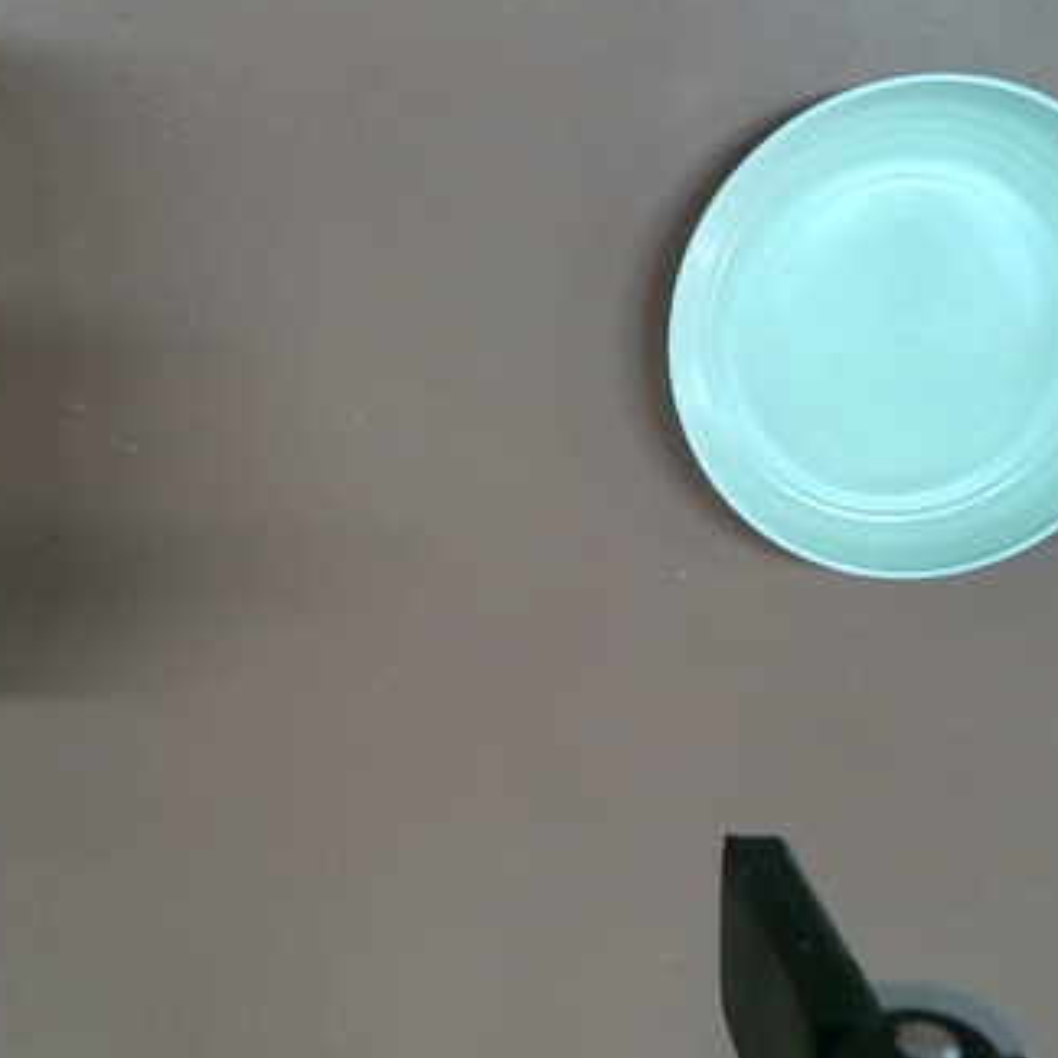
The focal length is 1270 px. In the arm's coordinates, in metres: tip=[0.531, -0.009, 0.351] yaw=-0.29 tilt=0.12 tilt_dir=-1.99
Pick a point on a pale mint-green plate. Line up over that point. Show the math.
Pale mint-green plate: at (929, 295)
Spot straight below the gripper: (423, 359)
Offset right in the image ≈ 0.202 m
Offset up in the image ≈ 0.024 m
Image right, in the arm's axes = (cos(yaw), sin(yaw)) = (cos(-0.29), sin(-0.29)) = (0.958, -0.286)
Image up, in the arm's axes = (-sin(yaw), cos(yaw)) = (0.286, 0.958)
Move = offset right · image right + offset up · image up = 0.202 · (0.958, -0.286) + 0.024 · (0.286, 0.958) = (0.200, -0.035) m
Target = tip + move = (0.531, -0.009) + (0.200, -0.035) = (0.731, -0.044) m
Length of the move = √(0.200² + (-0.035)²) = 0.203 m
Already lined up (within 0.02 m)? 0.203 ≥ 0.02, so no
